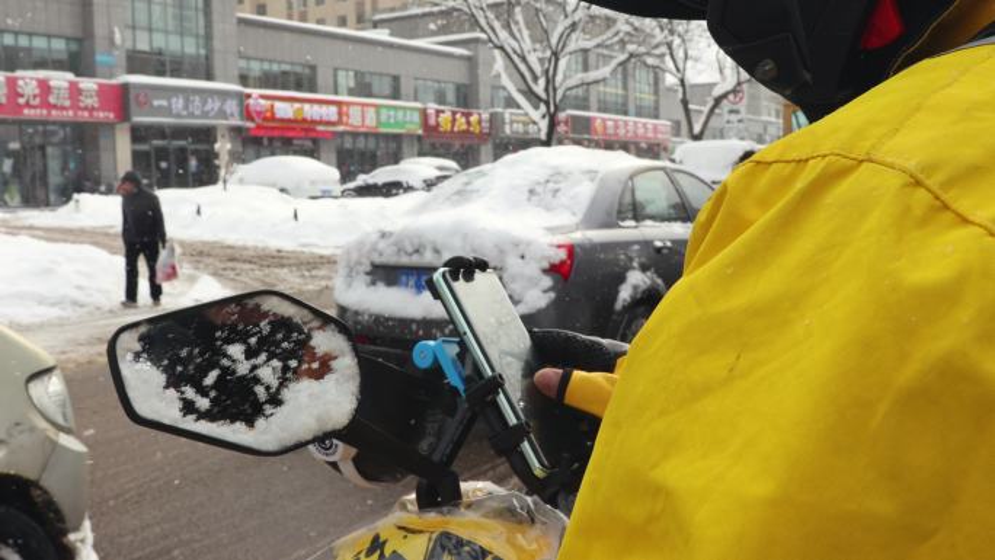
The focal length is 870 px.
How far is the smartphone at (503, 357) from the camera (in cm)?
121.8
